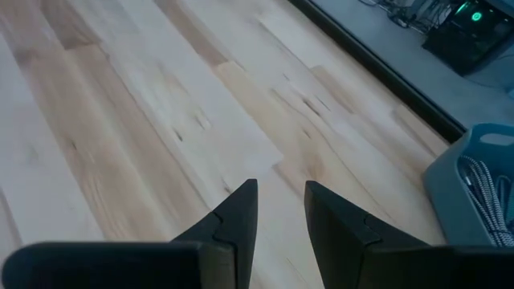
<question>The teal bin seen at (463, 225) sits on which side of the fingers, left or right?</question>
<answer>Going by the photo, right.</answer>
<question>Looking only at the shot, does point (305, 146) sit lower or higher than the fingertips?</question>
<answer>Point (305, 146) is higher in the shot.</answer>
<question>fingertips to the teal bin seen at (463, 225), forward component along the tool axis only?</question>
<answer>Roughly 112 millimeters.</answer>
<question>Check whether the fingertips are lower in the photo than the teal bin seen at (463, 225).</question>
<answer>No.</answer>
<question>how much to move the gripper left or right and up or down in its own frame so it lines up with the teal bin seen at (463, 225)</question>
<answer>Shift 187 millimeters right and 104 millimeters down.</answer>
